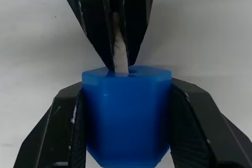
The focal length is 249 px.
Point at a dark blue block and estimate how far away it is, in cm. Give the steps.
Location: (126, 115)
Endpoints: (88, 117), (167, 117)
Size in the image = 167 - 88 = 79 px
True size ~ 2.6 cm
Distance = focal length * true size / size in the image = 249 * 2.6 / 79 = 8.2 cm
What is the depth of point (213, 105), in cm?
6.9
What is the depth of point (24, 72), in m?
0.105
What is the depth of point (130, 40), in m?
0.080
